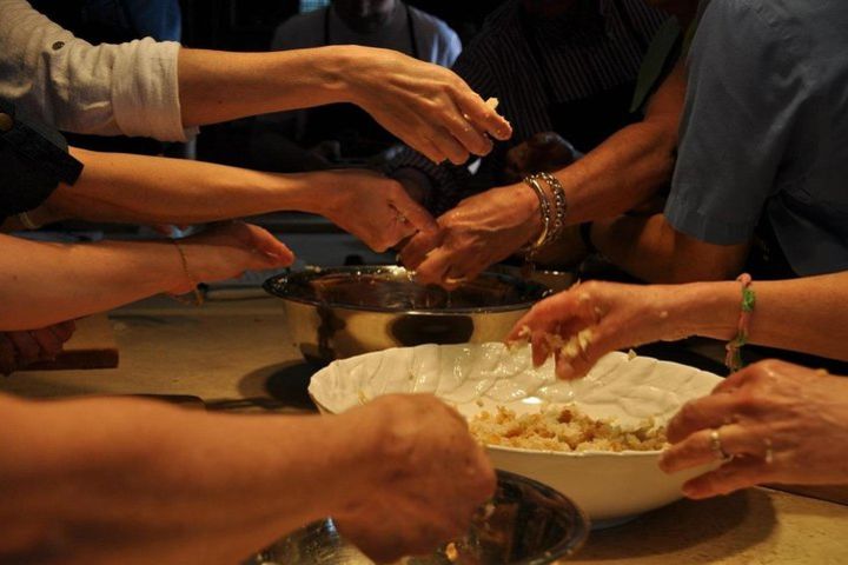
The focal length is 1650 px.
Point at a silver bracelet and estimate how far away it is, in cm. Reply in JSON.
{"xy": [542, 211], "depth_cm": 161.4}
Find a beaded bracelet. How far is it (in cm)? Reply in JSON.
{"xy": [741, 325], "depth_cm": 124.8}
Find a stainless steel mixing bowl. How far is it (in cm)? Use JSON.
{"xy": [395, 308], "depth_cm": 143.6}
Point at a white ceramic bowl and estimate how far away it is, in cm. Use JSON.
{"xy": [528, 393], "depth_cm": 138.7}
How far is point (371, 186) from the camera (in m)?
1.501
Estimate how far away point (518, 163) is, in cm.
182.3
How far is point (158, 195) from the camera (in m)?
1.478
